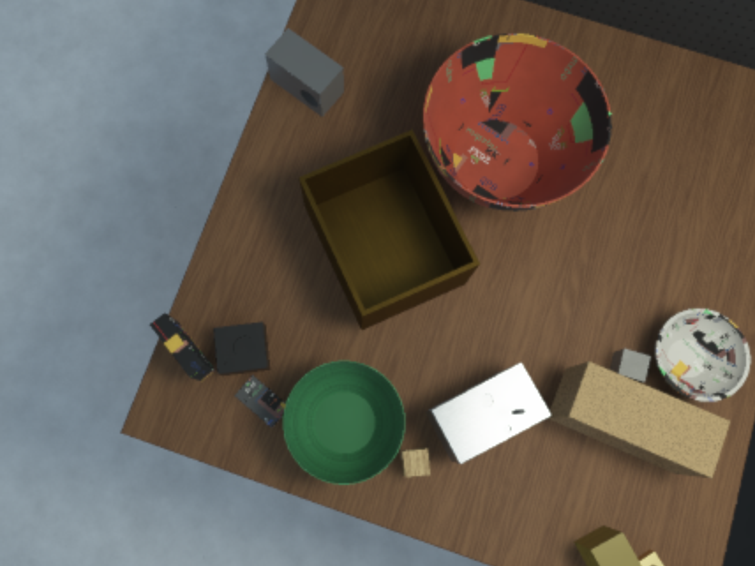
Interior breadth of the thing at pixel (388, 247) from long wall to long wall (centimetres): 14.0
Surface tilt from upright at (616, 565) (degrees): 90
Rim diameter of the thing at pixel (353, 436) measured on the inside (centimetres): 14.1
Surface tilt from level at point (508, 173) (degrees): 0
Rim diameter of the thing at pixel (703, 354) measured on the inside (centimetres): 10.6
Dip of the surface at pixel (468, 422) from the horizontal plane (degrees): 0
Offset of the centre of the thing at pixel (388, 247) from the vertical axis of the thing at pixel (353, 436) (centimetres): 24.1
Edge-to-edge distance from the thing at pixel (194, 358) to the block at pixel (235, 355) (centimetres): 0.7
